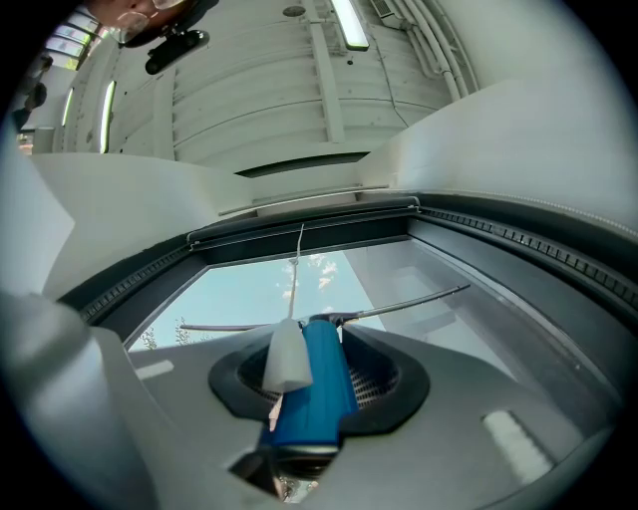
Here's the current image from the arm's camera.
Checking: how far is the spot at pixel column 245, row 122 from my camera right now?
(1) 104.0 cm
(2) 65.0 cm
(1)
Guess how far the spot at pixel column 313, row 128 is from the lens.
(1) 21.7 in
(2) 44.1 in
(2)
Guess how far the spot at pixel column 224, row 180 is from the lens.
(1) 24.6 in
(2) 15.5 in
(1)
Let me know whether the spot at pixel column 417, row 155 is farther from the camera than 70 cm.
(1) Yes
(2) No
(2)
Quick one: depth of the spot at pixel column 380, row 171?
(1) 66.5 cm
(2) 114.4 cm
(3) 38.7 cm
(1)
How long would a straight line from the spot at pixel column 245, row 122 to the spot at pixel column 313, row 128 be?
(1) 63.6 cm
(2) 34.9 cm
(1)
